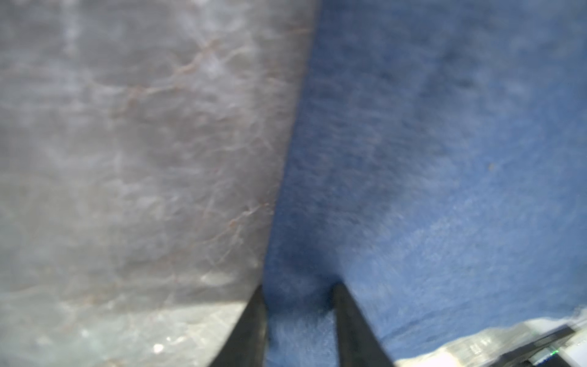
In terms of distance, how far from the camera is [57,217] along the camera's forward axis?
5.9 centimetres

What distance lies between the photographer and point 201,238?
75 millimetres

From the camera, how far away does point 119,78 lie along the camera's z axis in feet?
0.161

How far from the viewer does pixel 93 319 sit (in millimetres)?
78

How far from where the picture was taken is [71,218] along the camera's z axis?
2.36 inches

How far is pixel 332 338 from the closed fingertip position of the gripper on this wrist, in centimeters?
3.9

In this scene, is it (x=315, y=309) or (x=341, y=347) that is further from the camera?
(x=315, y=309)

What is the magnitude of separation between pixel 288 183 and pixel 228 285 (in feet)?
0.172

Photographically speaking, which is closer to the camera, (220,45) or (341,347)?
(220,45)

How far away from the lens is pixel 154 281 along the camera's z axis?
0.078m

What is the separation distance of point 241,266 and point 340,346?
47 millimetres

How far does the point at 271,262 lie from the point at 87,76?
76 mm

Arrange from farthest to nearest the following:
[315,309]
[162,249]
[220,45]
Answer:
1. [315,309]
2. [162,249]
3. [220,45]

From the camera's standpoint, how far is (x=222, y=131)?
0.061 metres

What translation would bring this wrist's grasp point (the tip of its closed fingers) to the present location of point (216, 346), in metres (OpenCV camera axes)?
(-0.040, 0.029, 0.013)

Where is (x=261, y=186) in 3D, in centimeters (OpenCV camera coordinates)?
(-1.2, 0.2, 7.3)

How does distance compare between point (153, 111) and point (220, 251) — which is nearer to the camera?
point (153, 111)

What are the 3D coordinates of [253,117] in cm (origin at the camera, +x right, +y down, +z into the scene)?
(-1.3, -1.8, 6.2)

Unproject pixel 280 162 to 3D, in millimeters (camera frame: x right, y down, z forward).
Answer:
(-5, -6, 71)

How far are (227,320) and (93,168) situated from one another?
0.271 ft

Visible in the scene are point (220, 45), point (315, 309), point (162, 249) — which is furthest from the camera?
point (315, 309)

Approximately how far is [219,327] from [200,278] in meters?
0.035

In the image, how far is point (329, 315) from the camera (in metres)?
0.101

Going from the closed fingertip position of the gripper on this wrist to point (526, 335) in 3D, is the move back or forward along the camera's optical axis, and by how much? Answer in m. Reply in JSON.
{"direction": "forward", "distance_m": 0.194}

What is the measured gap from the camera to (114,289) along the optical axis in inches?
2.94

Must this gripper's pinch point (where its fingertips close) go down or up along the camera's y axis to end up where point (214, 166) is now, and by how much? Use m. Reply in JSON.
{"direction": "up", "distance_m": 0.055}

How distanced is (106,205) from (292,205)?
57 mm
